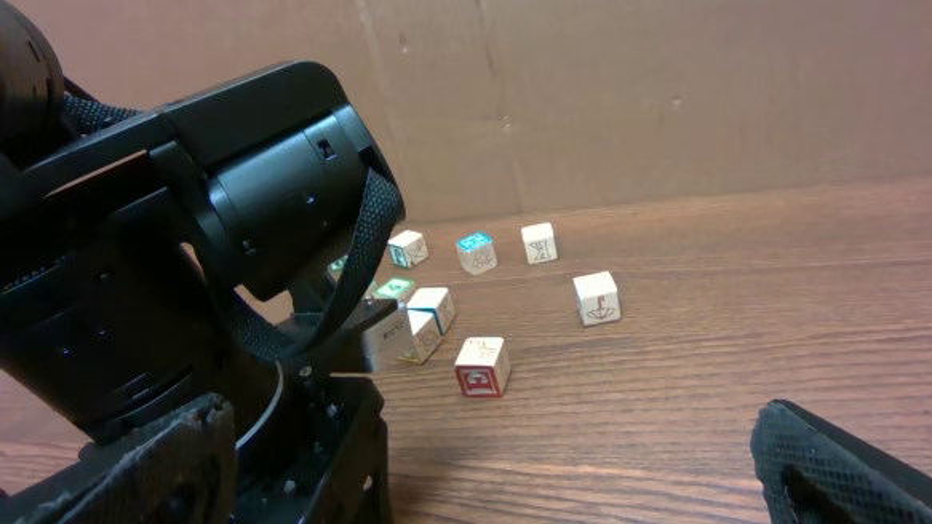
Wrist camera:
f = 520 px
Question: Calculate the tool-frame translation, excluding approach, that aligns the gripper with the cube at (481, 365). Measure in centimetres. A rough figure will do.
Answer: Go 2 centimetres left and 16 centimetres down.

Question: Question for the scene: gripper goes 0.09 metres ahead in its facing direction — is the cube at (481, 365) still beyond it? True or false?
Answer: true

